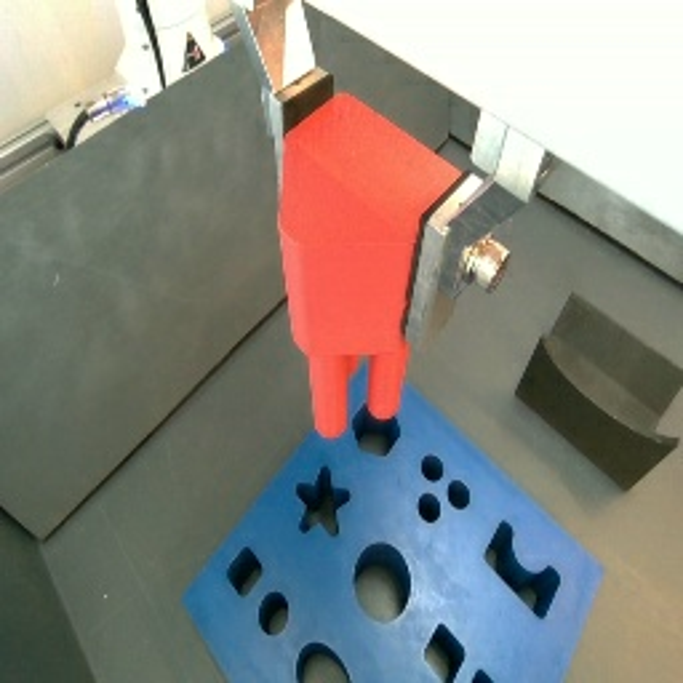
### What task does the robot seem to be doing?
Fitting a shaped piece into a matching hole

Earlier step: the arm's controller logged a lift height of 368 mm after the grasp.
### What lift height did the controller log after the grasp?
The controller logged a lift height of 368 mm.

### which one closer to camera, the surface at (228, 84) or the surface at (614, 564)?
It's the surface at (614, 564).

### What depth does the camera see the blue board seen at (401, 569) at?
Its depth is about 13.2 inches.

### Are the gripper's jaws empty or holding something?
They are holding a red block with pegs pointing down.

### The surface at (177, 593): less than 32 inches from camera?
yep

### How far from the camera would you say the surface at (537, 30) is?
Somewhere near 2.6 inches.

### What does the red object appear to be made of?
Plastic

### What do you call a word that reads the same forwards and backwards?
A palindrome

